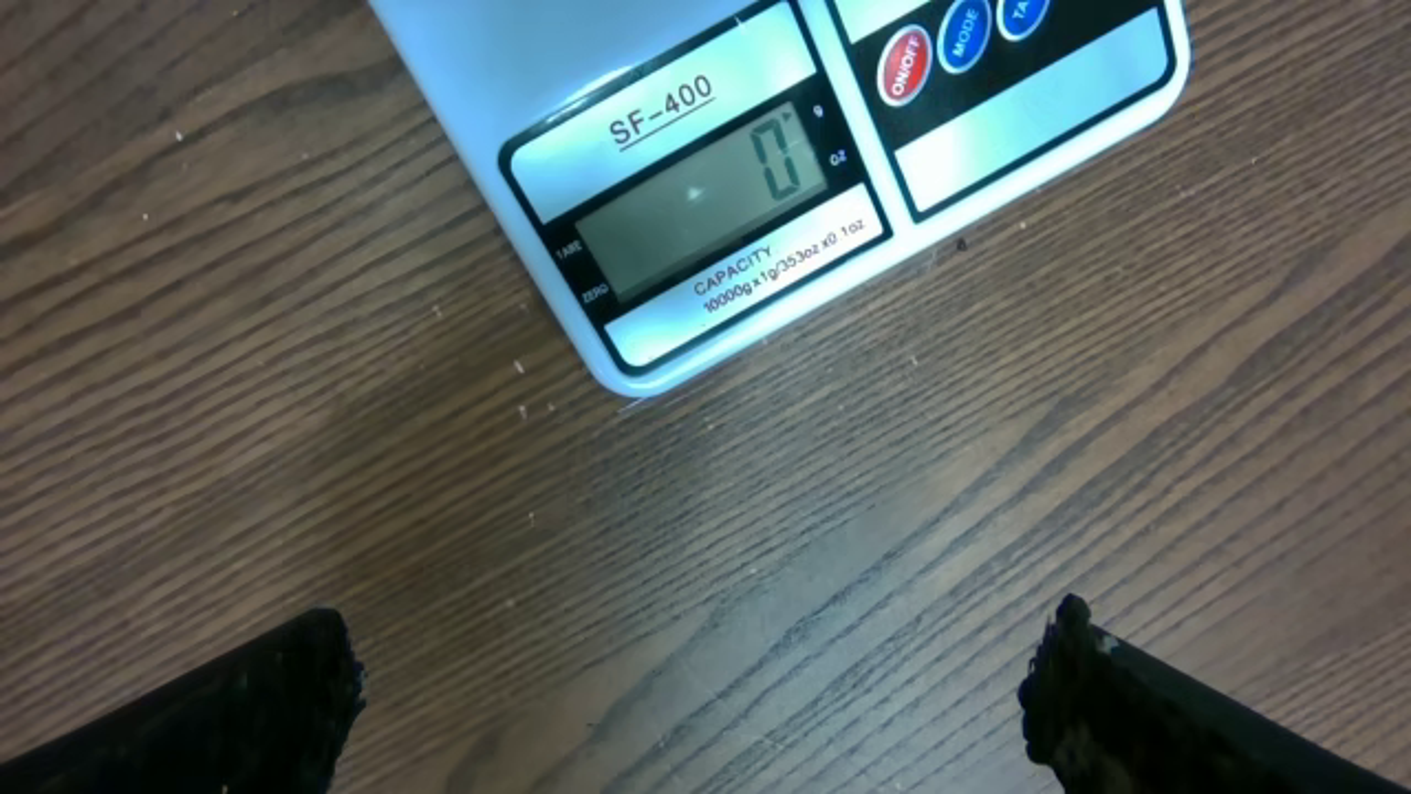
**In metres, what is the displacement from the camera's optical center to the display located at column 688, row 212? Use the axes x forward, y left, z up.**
[0.151, 0.004, 0.039]

